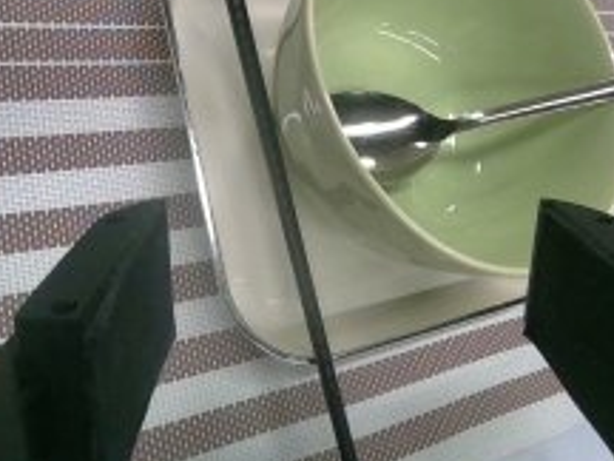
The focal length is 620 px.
Taking the spot at pixel column 561, row 266 as the reference, how far behind it is the spoon seen at column 598, row 92 in depth? I need it in centimetres. Answer: The spoon seen at column 598, row 92 sits deeper in the scene than the spot at pixel column 561, row 266, by 10.8 centimetres.
10 centimetres: is the square dish seen at column 220, row 132 farther than that from the camera? Answer: yes
For this image, determine the depth of the spot at pixel column 416, row 351. I need it in centimetres. Answer: Looking through the camera, the spot at pixel column 416, row 351 is about 23.0 centimetres away.
Is the spot at pixel column 399, row 305 nearer to the camera than the spot at pixel column 27, row 83, or the other way round? Answer: Between the spot at pixel column 27, row 83 and the spot at pixel column 399, row 305, the lens is nearest to the spot at pixel column 27, row 83.
